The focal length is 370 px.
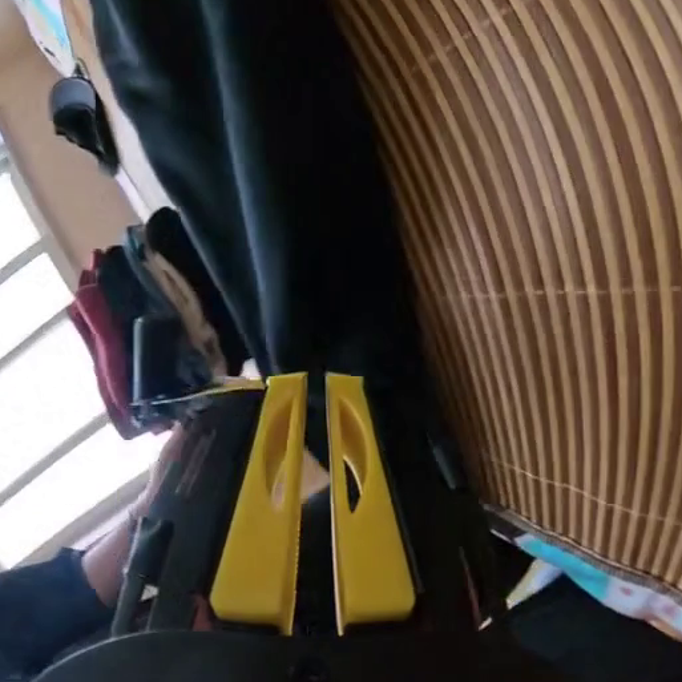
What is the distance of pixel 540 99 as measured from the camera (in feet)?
0.28

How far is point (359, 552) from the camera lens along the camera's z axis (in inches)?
2.54

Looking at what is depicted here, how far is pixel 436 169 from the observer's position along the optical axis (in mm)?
134

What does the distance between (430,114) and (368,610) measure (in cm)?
14.6

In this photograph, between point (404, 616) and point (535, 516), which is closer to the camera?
point (404, 616)

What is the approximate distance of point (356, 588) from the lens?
0.06 m

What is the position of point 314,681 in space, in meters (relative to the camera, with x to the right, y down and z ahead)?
(-0.003, 0.049, 0.040)

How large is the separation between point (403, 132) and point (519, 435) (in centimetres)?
14.7

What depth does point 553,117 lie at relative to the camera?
0.09m

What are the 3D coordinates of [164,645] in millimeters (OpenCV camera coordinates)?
(-26, 44, 39)

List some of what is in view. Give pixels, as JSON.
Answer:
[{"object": "pants", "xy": [242, 137]}]

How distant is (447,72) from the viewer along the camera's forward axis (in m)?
0.10

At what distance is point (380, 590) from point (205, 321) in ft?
1.95

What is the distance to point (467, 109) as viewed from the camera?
10.8 centimetres

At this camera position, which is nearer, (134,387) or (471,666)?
(471,666)

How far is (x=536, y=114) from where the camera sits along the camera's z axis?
0.09 metres

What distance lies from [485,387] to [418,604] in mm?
137
